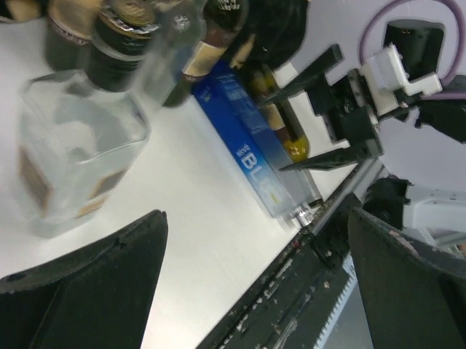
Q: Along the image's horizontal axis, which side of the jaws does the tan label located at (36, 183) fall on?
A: left
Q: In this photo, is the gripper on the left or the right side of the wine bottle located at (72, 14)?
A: right
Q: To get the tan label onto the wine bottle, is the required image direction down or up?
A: up
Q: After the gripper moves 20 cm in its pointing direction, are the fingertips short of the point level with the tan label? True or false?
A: false
